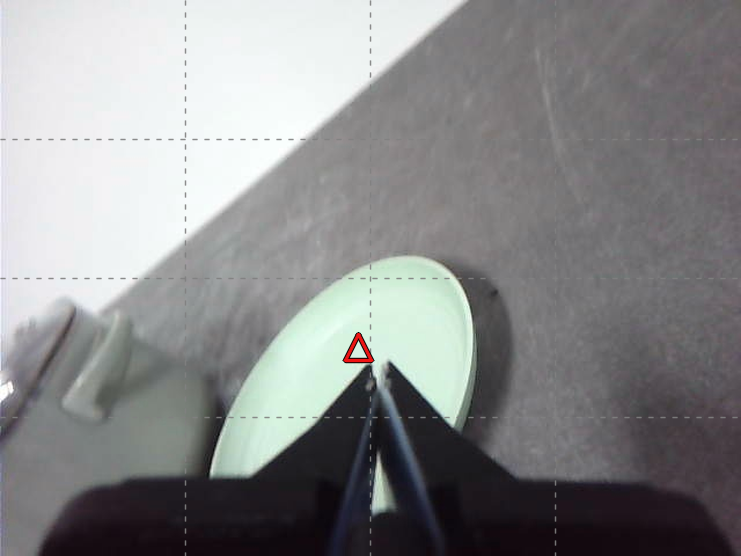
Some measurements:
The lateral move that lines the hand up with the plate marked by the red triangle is 0.6 in to the left.
